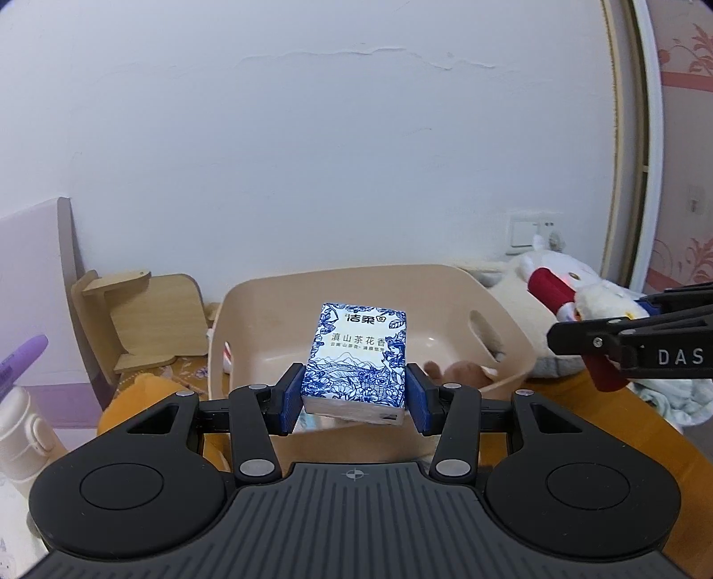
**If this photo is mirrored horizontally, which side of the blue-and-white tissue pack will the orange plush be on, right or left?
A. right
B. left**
A. right

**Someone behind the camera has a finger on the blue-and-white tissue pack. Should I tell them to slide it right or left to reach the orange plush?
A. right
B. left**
B. left

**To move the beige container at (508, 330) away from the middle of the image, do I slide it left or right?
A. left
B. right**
B. right

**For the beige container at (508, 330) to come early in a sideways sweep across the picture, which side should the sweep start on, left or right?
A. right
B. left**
A. right

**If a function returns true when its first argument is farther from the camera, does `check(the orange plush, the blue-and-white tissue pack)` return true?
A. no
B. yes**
B. yes

